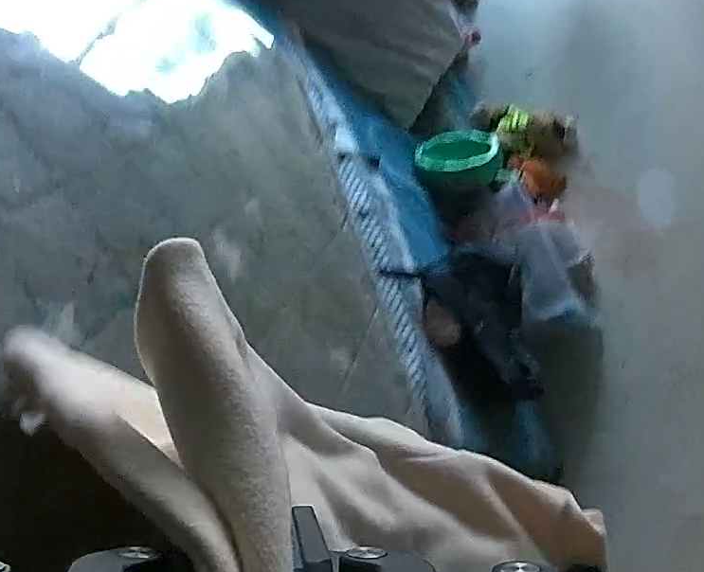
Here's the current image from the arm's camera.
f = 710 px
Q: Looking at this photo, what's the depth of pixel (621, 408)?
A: ~188.0 centimeters
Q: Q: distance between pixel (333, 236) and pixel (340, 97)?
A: ~146.6 centimeters
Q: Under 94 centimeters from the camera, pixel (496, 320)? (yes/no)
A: no
